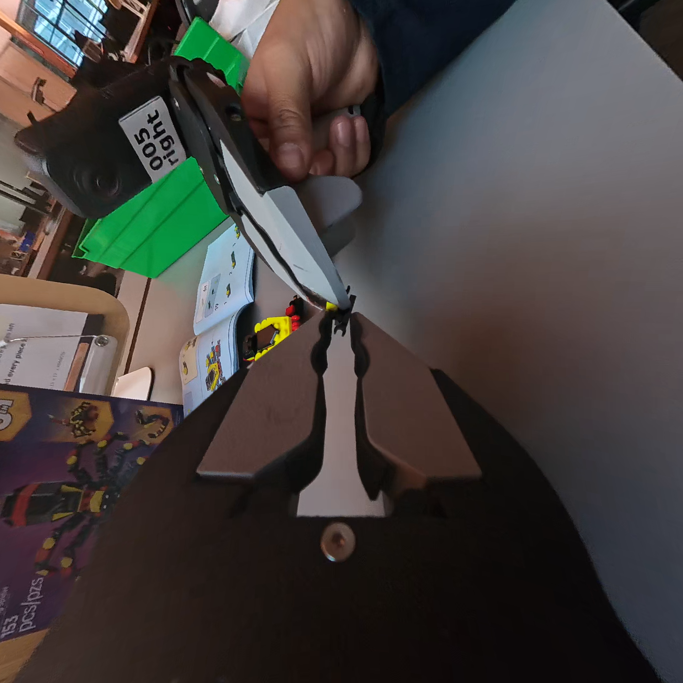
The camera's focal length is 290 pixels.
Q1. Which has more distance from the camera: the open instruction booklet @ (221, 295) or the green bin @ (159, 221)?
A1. the green bin

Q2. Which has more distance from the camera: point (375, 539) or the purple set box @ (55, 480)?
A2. the purple set box @ (55, 480)

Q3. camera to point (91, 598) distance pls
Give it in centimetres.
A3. 4.6 centimetres

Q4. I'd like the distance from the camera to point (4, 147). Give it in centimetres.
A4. 466.8 centimetres

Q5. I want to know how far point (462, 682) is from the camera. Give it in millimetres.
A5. 37 millimetres

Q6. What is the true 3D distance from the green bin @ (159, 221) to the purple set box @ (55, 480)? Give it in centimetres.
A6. 30.0 centimetres

